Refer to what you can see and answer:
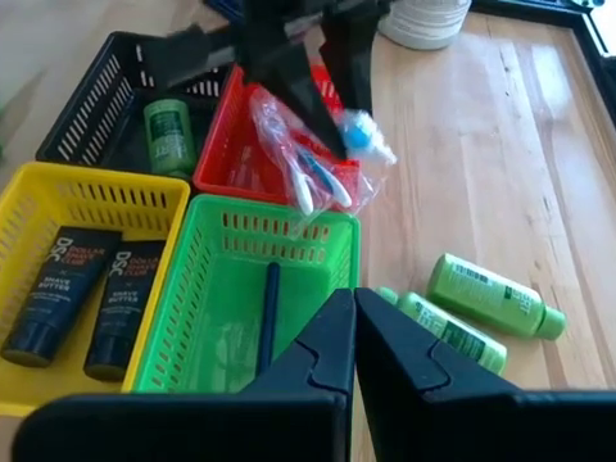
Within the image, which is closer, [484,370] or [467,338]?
[484,370]

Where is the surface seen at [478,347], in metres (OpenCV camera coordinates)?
(0.114, 0.078, 0.275)

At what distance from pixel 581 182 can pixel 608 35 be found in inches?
10.37

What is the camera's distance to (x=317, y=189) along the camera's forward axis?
0.282 meters

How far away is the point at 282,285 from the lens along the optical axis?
1.017 ft

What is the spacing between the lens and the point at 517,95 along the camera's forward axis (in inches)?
18.31

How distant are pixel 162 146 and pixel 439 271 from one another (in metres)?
0.240

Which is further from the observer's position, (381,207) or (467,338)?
(381,207)

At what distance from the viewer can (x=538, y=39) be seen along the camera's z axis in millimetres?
532

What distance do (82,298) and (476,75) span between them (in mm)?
459

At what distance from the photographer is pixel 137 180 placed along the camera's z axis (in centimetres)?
28.3

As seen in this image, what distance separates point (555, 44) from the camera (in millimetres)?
529

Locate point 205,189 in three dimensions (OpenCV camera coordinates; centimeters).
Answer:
(-6.9, -2.8, 28.4)

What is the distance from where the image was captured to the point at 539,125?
442mm

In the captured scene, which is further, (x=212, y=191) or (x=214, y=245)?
(x=214, y=245)

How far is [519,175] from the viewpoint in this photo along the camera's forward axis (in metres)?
0.398

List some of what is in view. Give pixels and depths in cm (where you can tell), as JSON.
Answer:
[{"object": "baskets", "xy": [317, 154]}, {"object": "green bottle", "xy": [167, 128], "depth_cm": 34.9}, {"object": "red basket", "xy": [236, 159], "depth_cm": 36.6}]

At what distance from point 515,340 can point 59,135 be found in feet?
1.205
